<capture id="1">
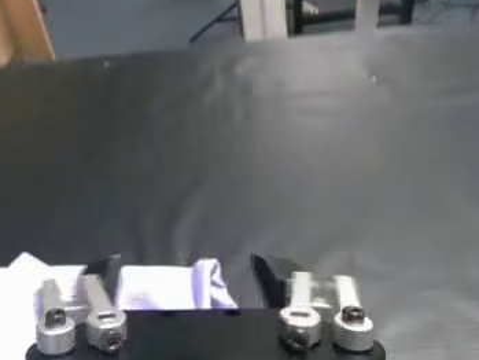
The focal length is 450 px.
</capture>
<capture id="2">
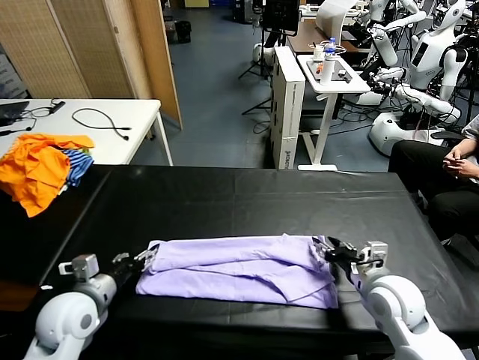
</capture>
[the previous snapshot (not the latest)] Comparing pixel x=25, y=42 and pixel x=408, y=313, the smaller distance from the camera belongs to pixel x=408, y=313.
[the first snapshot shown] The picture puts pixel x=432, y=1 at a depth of 241.4 centimeters.
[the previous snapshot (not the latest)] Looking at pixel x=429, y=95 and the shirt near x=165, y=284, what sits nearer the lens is the shirt near x=165, y=284.
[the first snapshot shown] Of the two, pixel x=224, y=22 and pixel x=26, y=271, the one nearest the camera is pixel x=26, y=271.
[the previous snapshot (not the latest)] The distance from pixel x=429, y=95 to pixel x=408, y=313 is 21.2 centimeters.
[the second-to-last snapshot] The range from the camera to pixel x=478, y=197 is 31.3 centimeters.
